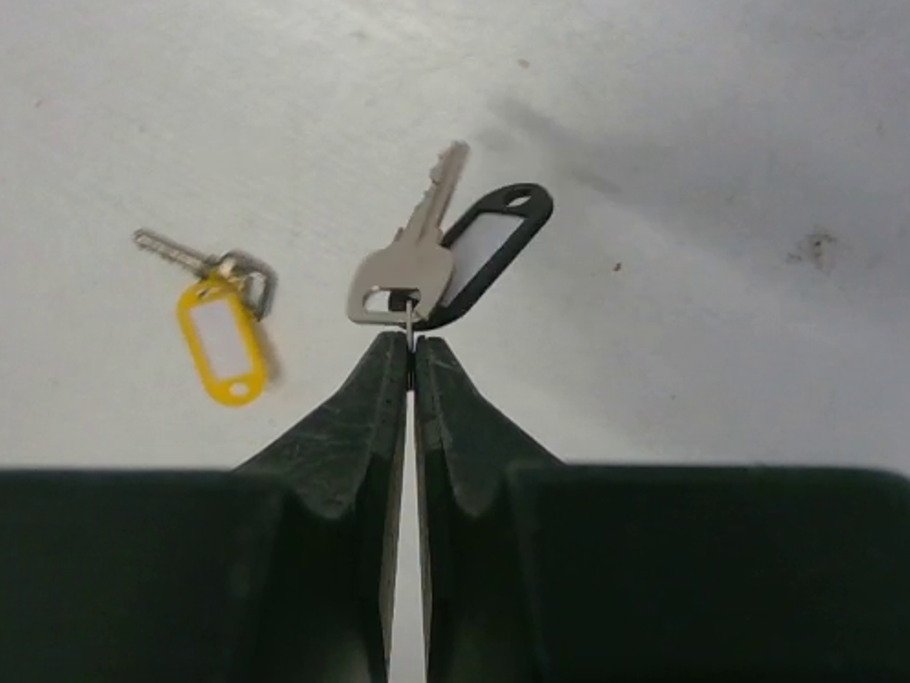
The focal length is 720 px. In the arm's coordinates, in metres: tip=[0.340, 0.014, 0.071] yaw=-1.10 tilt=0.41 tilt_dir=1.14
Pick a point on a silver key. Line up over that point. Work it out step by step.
Silver key: pixel (414, 264)
Where the gripper would land: (470, 219)
Gap right in the image ≈ -0.003 m
Gap up in the image ≈ 0.012 m, ignoring height (the point only appears below the landing spot because of the viewpoint)
Image right, in the arm's axes = (cos(yaw), sin(yaw)) = (cos(-1.10), sin(-1.10)) = (0.454, -0.891)
Image up, in the arm's axes = (-sin(yaw), cos(yaw)) = (0.891, 0.454)
Move = gap right · image right + gap up · image up = -0.003 · (0.454, -0.891) + 0.012 · (0.891, 0.454) = (0.009, 0.008) m
Goal = tip + move = (0.340, 0.014) + (0.009, 0.008) = (0.349, 0.022) m
Distance to move = √(0.009² + 0.008²) = 0.012 m
Lined up before the move (within 0.02 m)? 0.012 < 0.02, so yes
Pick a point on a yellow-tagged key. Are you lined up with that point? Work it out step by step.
Yellow-tagged key: pixel (211, 310)
Where the gripper would land: (470, 219)
Gap right in the image ≈ -0.089 m
Gap up in the image ≈ -0.050 m
Image right, in the arm's axes = (cos(yaw), sin(yaw)) = (cos(-1.10), sin(-1.10)) = (0.454, -0.891)
Image up, in the arm's axes = (-sin(yaw), cos(yaw)) = (0.891, 0.454)
Move = gap right · image right + gap up · image up = -0.089 · (0.454, -0.891) + (-0.050) · (0.891, 0.454) = (-0.085, 0.057) m
Goal = tip + move = (0.340, 0.014) + (-0.085, 0.057) = (0.255, 0.071) m
Distance to move = √((-0.085)² + 0.057²) = 0.102 m
Lined up (within 0.02 m)? 0.102 ≥ 0.02, so no
